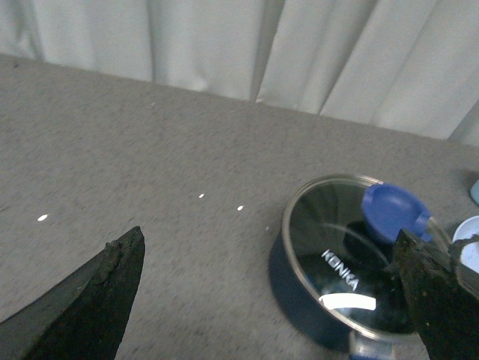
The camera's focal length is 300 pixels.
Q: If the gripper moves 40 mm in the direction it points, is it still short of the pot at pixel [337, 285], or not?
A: Yes.
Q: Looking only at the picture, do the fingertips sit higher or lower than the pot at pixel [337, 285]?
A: Higher.
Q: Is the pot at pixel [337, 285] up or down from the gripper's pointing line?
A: Down.
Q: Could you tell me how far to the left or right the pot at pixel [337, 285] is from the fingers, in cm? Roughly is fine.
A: Right: 7 cm.
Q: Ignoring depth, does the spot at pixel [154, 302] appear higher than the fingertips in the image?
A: No.
